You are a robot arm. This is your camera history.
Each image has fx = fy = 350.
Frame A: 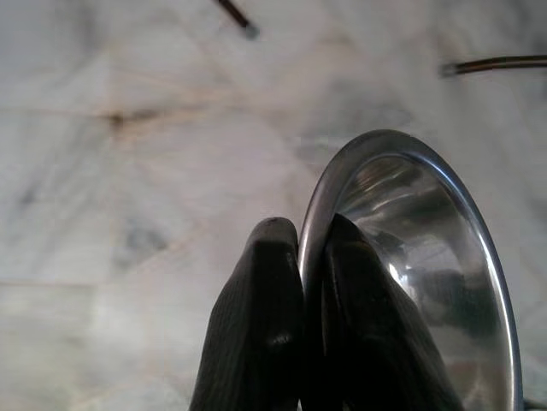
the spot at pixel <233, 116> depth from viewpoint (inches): 30.2
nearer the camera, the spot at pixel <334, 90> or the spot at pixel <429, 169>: spot at pixel <429, 169>
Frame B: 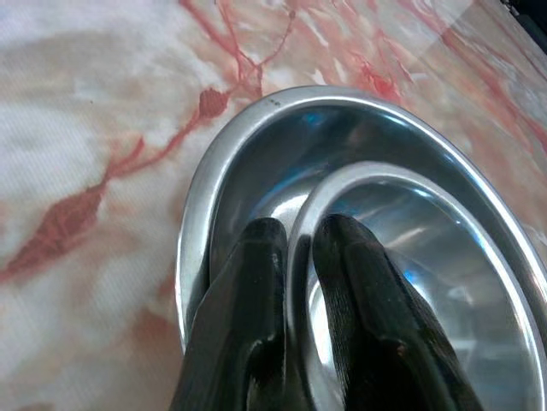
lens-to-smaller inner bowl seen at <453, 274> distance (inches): 6.3
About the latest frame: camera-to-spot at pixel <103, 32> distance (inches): 6.4
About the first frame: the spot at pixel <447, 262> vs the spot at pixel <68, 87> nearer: spot at pixel <447, 262>
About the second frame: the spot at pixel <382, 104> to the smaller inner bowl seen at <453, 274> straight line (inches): 3.3
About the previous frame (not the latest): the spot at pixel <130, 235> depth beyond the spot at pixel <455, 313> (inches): 20.4
